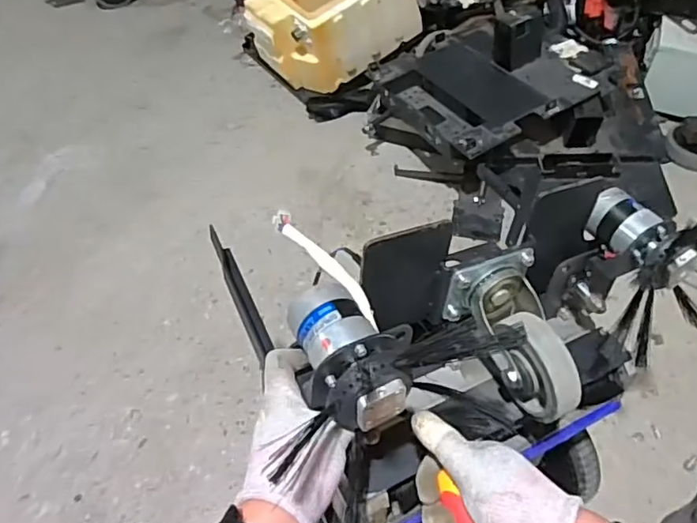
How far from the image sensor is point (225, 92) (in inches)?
63.45

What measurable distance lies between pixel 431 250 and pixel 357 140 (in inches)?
39.60

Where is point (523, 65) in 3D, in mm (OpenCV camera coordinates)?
(403, -452, 1274)

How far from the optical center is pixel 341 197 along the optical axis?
1338 millimetres

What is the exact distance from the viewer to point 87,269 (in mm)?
1251

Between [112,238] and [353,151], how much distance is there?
0.590 metres

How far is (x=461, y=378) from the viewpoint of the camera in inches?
23.22

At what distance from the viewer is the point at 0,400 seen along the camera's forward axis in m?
1.069

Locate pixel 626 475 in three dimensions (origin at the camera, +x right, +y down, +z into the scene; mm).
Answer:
(457, 348, 941)

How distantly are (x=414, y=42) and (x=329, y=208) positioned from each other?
0.588 meters

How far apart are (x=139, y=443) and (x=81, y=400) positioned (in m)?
0.145

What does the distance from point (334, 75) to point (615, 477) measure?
1117 millimetres

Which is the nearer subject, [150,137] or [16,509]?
[16,509]

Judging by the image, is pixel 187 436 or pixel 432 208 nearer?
pixel 187 436

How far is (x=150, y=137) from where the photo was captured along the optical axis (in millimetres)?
1546

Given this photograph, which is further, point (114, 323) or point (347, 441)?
point (114, 323)

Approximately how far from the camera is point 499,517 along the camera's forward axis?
1.259 feet

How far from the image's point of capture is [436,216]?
128.6 centimetres

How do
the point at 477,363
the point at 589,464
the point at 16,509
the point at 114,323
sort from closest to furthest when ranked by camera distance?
the point at 477,363
the point at 589,464
the point at 16,509
the point at 114,323

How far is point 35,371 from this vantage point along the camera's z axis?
3.607 feet

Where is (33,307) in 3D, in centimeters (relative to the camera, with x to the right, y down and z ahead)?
(-61.9, 8.8, 118.8)

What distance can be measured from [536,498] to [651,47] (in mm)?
1417

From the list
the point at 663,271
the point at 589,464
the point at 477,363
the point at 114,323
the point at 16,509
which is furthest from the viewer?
the point at 114,323
